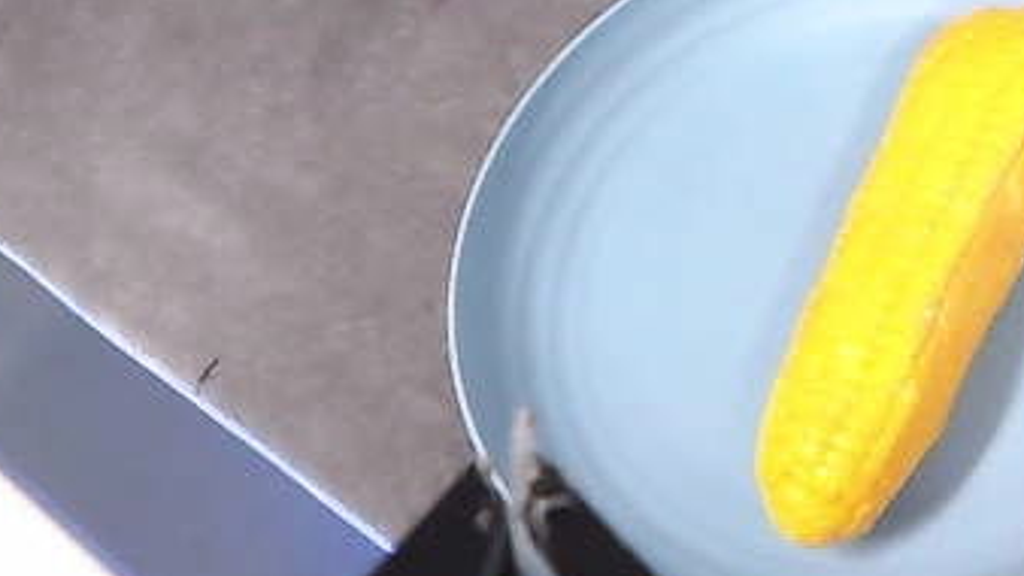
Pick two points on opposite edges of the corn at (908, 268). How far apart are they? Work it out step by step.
Actual span ≈ 3.7 cm
Edge pixels: (840, 234), (994, 312)
Span in pixels = √((994 − 840)² + (312 − 234)²) = 173 px
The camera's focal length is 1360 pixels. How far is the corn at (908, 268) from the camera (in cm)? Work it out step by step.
Depth = focal length × actual span / span in pixels = 1360 × 3.7 / 173 = 29.1 cm
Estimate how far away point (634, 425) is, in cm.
33.0
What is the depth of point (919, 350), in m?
0.280
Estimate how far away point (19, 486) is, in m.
0.416
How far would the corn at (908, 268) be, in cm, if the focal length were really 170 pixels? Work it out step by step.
Depth = focal length × actual span / span in pixels = 170 × 3.7 / 173 = 3.6 cm
